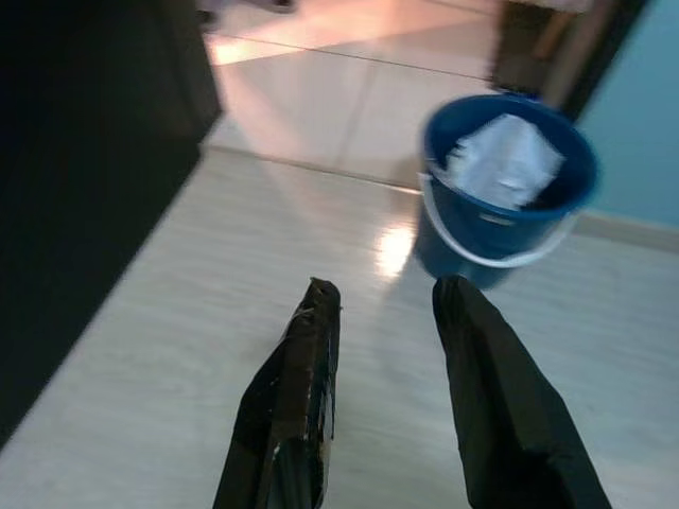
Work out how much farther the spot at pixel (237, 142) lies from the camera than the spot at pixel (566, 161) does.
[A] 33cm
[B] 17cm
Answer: [A] 33cm
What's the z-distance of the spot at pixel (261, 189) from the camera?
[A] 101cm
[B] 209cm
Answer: [A] 101cm
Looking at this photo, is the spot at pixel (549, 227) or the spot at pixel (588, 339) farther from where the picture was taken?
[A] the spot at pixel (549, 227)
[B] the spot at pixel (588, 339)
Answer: [B] the spot at pixel (588, 339)
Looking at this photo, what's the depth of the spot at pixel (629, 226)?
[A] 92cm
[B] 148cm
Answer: [A] 92cm
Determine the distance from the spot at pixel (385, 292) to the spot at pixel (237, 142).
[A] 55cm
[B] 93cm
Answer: [A] 55cm
